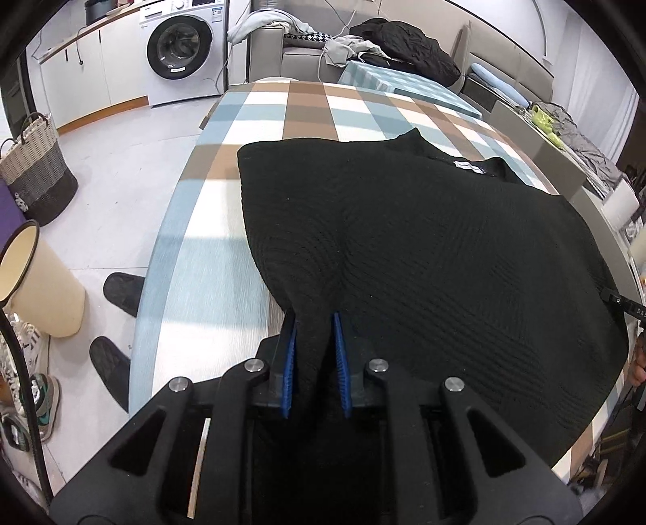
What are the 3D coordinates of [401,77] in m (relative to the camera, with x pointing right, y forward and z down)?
(0.478, 1.090, -1.011)

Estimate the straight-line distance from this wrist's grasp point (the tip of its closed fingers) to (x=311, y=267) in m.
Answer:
0.029

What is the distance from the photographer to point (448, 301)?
137 mm

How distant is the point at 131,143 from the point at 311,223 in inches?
67.75

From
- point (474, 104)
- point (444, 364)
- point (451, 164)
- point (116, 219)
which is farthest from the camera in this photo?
point (474, 104)

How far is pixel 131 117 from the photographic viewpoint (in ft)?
4.572

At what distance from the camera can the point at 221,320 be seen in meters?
0.150

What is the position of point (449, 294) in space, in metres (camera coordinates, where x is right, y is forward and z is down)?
(0.083, 0.140, 0.024)

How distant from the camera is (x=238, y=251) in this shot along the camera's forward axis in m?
0.182

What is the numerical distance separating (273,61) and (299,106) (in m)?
1.354

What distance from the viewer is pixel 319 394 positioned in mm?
99

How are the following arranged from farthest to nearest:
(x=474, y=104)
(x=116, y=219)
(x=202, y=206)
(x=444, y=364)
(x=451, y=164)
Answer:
(x=474, y=104)
(x=116, y=219)
(x=451, y=164)
(x=202, y=206)
(x=444, y=364)

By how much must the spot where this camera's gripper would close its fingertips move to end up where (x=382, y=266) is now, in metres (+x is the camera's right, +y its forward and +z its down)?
(0.039, 0.017, -0.029)

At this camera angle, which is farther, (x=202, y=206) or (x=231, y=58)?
(x=231, y=58)

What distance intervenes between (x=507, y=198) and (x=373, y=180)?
19.2 centimetres

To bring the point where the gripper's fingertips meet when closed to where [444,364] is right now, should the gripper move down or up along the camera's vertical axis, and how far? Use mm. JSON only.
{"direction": "down", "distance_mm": 24}

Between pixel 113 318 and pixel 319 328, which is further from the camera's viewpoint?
pixel 113 318

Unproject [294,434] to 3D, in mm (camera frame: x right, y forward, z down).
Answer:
(-10, 88, 77)

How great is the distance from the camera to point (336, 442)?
90 millimetres

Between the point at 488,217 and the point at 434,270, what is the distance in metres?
0.113

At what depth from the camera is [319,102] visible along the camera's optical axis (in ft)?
1.247

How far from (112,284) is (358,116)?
2.795 feet

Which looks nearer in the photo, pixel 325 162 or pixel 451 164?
pixel 325 162

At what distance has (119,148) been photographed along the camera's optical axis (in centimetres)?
112.6

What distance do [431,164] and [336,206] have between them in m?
0.141

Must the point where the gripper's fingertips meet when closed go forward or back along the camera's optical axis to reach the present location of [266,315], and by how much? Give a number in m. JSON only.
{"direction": "forward", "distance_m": 0.026}

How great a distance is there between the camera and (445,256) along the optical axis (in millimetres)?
159
